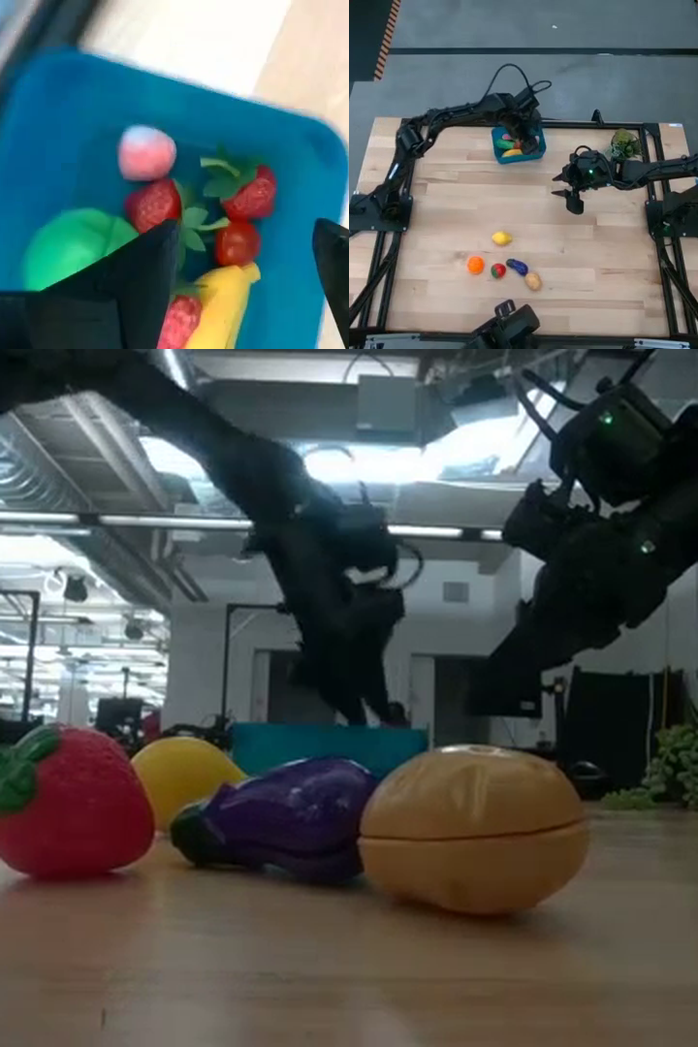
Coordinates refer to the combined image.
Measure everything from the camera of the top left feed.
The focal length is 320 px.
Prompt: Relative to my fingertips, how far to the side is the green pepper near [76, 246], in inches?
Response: left: 2.6 in

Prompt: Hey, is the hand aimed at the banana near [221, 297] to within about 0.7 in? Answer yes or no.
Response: no

